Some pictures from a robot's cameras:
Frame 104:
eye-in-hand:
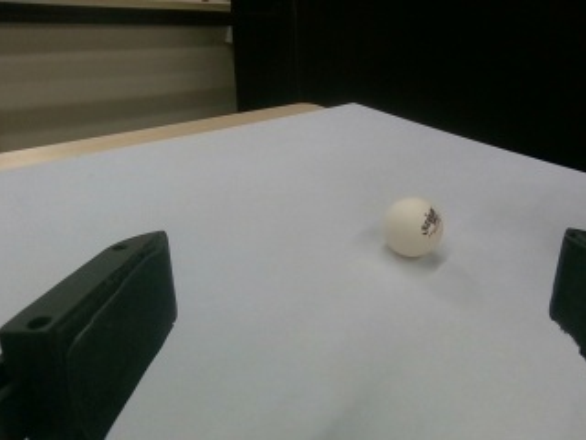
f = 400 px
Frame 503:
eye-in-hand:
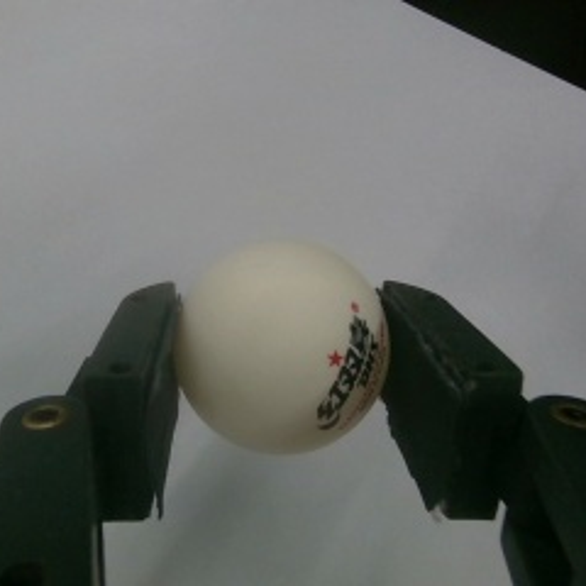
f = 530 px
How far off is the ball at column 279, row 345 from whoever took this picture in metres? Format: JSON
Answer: {"result_m": 0.071}
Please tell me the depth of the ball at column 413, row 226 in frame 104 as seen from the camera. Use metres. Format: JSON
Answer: {"result_m": 0.249}
